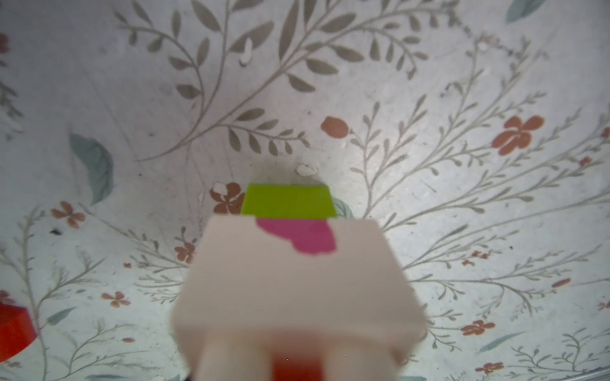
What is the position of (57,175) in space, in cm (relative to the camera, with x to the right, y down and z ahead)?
(-8.4, -0.5, 7.6)

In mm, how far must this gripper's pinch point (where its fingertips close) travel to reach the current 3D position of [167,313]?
73

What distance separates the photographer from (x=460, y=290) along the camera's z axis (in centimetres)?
11.1

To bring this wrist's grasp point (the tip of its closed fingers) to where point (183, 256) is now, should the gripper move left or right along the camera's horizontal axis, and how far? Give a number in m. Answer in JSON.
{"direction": "left", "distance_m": 0.048}

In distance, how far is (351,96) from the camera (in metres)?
0.063

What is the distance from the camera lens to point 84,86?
62 mm

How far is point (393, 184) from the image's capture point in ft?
0.255

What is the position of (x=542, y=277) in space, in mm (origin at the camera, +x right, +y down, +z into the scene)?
(125, 40, 105)

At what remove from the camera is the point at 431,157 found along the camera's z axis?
0.236 feet

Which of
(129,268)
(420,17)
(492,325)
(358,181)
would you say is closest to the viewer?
(420,17)

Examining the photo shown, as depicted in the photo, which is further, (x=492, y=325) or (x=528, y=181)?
(x=492, y=325)

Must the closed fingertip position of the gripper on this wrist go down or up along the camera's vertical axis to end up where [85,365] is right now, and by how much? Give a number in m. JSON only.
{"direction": "down", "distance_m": 0.063}

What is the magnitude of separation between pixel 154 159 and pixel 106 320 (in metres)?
0.109

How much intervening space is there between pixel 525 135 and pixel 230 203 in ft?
0.334

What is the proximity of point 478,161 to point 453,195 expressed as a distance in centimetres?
1.3

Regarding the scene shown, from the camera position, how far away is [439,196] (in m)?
0.080

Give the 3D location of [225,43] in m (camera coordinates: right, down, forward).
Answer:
(-0.017, -0.037, 0.057)

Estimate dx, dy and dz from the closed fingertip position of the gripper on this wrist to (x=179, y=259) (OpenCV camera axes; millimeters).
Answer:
(-51, -21, 2)

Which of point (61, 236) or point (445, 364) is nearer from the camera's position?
point (61, 236)

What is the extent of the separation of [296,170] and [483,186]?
68mm

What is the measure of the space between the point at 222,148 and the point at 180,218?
0.035m

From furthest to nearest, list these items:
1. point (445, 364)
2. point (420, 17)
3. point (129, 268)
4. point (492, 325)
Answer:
point (445, 364)
point (492, 325)
point (129, 268)
point (420, 17)

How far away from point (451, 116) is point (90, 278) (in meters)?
0.164

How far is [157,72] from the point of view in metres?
0.061

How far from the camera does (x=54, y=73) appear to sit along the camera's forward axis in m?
0.060

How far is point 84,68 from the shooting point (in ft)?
0.196
